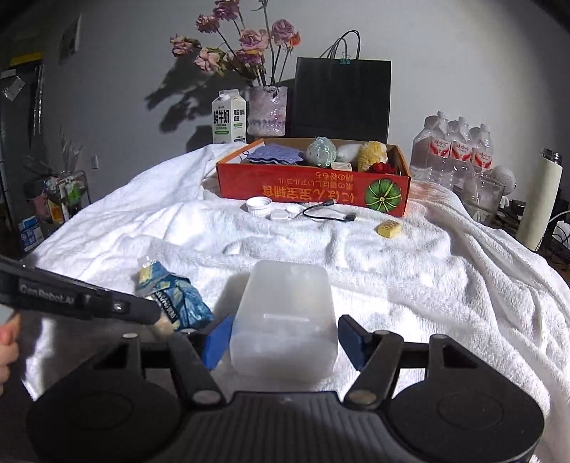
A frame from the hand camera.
farther of the crinkly blue packet near 178,303 and the white towel near 410,285 = white towel
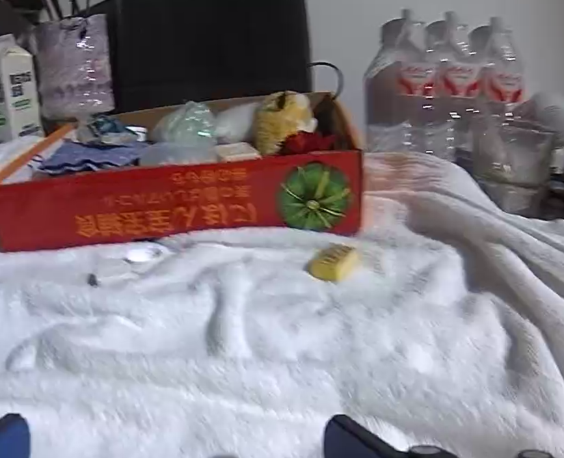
farther of the yellow plush toy near 283,119 and the surface at 193,78 = surface at 193,78
